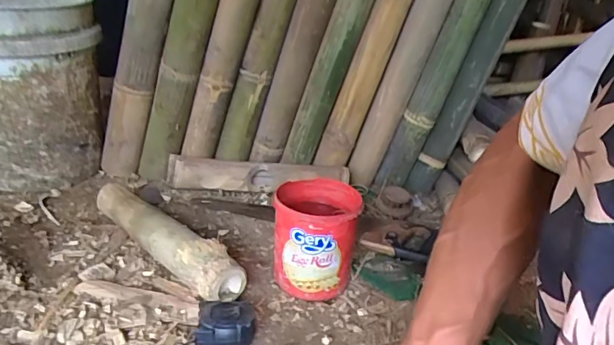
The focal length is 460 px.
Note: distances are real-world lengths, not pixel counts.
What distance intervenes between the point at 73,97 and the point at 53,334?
18.78 inches

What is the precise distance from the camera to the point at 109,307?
2.170 feet

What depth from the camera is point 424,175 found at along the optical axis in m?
1.129

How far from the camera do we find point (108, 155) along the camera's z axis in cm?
99.4

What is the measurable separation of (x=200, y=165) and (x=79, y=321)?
1.378ft

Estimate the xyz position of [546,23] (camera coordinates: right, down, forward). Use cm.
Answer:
(91.2, -56.8, 176.0)

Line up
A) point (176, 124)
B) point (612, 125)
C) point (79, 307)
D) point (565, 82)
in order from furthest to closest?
point (176, 124) → point (79, 307) → point (565, 82) → point (612, 125)

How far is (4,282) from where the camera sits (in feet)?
2.254

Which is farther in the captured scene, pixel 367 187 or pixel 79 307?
pixel 367 187

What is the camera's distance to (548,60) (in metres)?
1.853

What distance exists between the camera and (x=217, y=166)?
995 millimetres

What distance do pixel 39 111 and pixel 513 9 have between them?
0.961 metres

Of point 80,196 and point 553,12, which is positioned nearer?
point 80,196

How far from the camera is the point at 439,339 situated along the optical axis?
353 millimetres

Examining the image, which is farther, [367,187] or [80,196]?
[367,187]

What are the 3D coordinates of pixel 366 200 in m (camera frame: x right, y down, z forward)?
(0.140, 0.067, 1.095)

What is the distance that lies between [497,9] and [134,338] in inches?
35.94

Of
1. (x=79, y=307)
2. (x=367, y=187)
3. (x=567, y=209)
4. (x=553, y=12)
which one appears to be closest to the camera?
(x=567, y=209)

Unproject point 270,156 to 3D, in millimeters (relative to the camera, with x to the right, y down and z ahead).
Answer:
(-84, -36, 1063)

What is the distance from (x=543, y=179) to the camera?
364 mm

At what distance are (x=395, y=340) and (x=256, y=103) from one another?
1.822 feet

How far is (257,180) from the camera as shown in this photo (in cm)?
102.4

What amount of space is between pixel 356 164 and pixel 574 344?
904 mm
